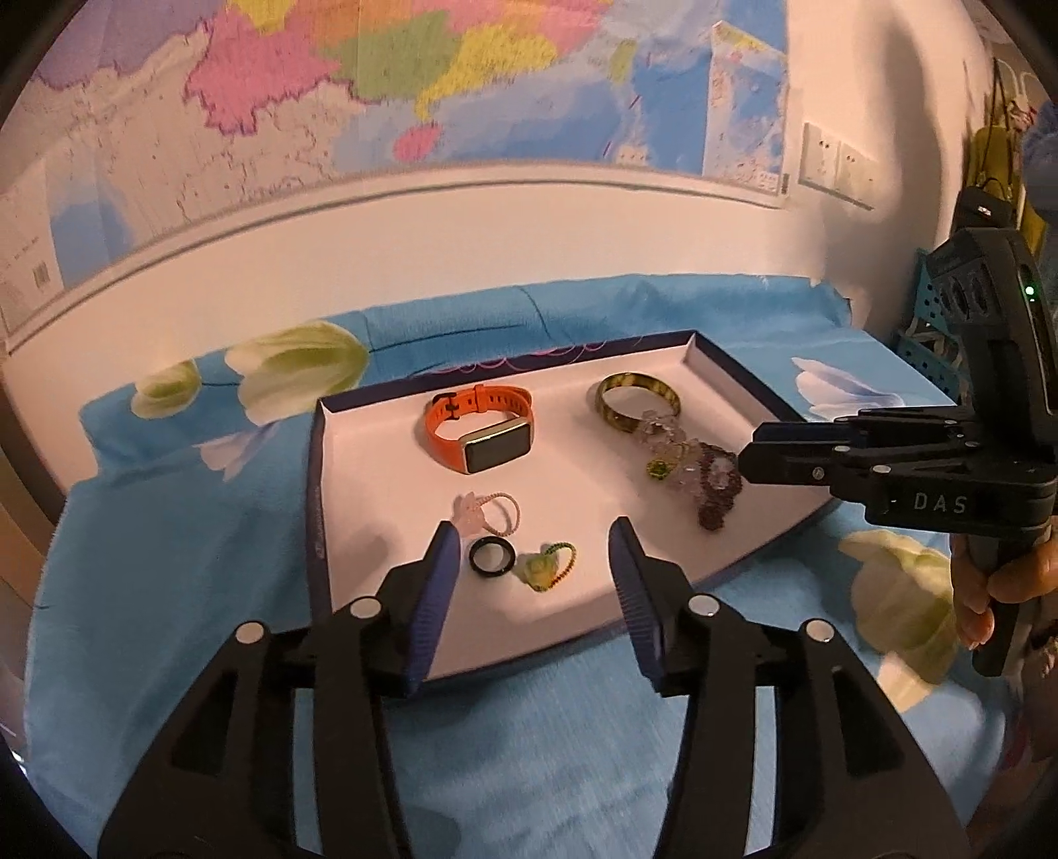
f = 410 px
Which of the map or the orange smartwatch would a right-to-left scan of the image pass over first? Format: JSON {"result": "the map"}
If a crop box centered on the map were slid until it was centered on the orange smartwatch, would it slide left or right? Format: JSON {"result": "left"}
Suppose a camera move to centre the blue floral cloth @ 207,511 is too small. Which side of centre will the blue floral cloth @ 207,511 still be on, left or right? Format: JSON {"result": "left"}
